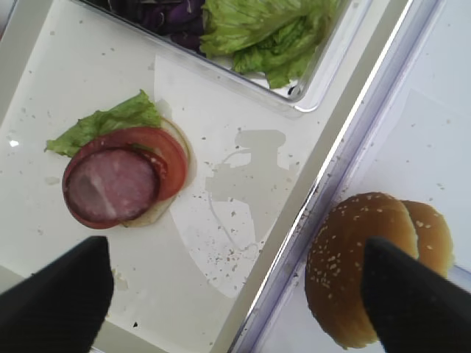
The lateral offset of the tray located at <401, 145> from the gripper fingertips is 0.125 m to the right.
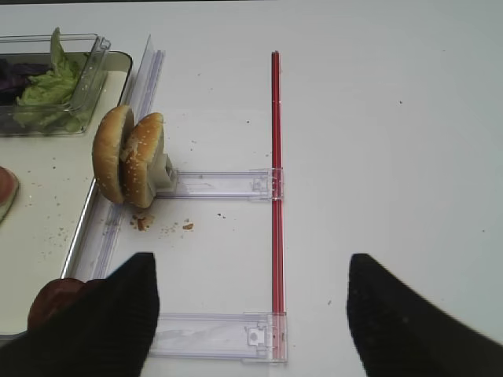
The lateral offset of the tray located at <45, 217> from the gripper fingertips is 0.209 m to the left.
